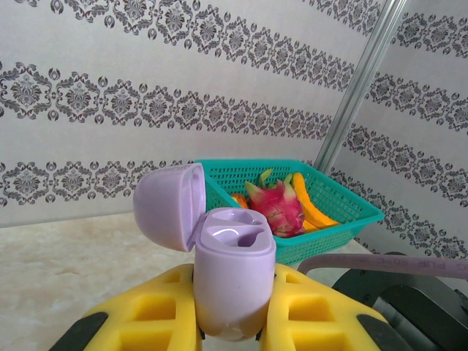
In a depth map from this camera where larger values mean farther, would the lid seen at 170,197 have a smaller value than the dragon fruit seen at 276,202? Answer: yes
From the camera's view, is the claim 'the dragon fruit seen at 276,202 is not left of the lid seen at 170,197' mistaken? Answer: no
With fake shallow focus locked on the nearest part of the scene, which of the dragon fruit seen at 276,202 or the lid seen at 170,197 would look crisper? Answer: the lid
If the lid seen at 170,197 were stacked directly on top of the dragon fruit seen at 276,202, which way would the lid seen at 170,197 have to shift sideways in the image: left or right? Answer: right
